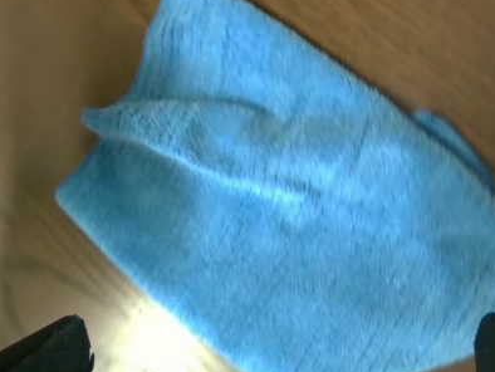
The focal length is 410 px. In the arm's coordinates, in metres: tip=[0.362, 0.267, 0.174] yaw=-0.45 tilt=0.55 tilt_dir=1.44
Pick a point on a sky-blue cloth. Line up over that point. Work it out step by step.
Sky-blue cloth: pixel (298, 211)
Where the gripper would land: (327, 276)
Gap right in the image ≈ -0.020 m
Gap up in the image ≈ 0.042 m
Image right, in the arm's axes = (cos(yaw), sin(yaw)) = (cos(-0.45), sin(-0.45)) = (0.900, -0.435)
Image up, in the arm's axes = (-sin(yaw), cos(yaw)) = (0.435, 0.900)
Move = gap right × image right + gap up × image up = -0.020 × (0.900, -0.435) + 0.042 × (0.435, 0.900) = (0.000, 0.046) m
New position = tip + move = (0.362, 0.267) + (0.000, 0.046) = (0.362, 0.313) m
Distance to move = √(0.000² + 0.046²) = 0.046 m
Already lined up (within 0.02 m)? 0.046 ≥ 0.02, so no
